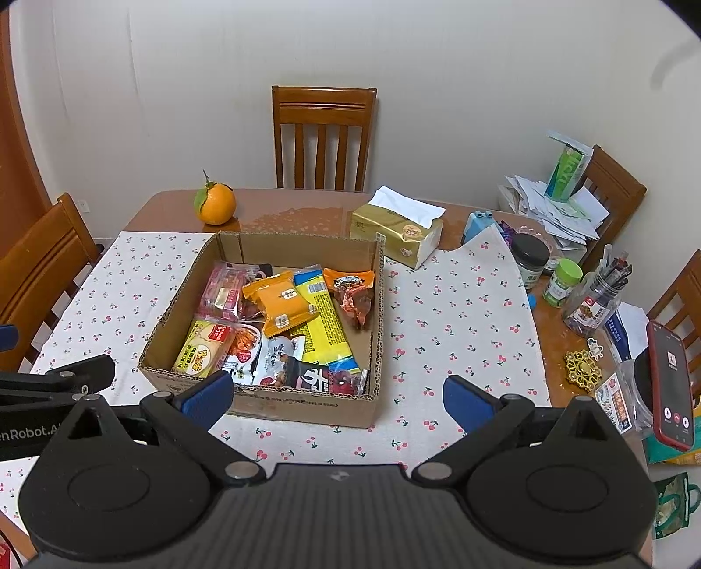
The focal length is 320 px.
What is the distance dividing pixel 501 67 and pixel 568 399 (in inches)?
47.20

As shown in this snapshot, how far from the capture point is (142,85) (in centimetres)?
100.5

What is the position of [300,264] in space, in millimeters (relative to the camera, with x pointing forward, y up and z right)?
(501, 56, -59)

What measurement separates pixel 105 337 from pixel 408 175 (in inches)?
49.81

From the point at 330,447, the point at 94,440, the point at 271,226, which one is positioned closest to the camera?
the point at 94,440

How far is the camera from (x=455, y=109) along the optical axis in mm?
1066

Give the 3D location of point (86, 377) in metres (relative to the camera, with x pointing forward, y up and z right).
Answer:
(0.120, -0.037, -0.122)

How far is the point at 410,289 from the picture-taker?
499mm

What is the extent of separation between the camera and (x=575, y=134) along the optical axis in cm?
101.6

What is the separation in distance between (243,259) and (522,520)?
0.508 metres

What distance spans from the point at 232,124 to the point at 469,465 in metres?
1.446

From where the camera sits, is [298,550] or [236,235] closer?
[298,550]

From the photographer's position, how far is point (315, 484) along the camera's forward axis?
0.053 m

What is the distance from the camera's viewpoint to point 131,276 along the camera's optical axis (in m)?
0.498

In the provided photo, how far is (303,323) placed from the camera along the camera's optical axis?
0.412m

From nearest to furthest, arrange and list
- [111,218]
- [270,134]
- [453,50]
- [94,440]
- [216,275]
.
[94,440] → [216,275] → [453,50] → [270,134] → [111,218]

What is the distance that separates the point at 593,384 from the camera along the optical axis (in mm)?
369

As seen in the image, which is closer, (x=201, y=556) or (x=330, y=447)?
(x=201, y=556)

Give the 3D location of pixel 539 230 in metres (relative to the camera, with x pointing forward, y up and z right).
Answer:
(0.657, 0.165, 0.476)

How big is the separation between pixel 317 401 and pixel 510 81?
1.335 m

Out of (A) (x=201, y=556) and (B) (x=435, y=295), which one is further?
(B) (x=435, y=295)

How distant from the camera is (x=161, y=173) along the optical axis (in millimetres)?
1354

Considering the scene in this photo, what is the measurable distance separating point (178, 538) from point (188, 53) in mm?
1478
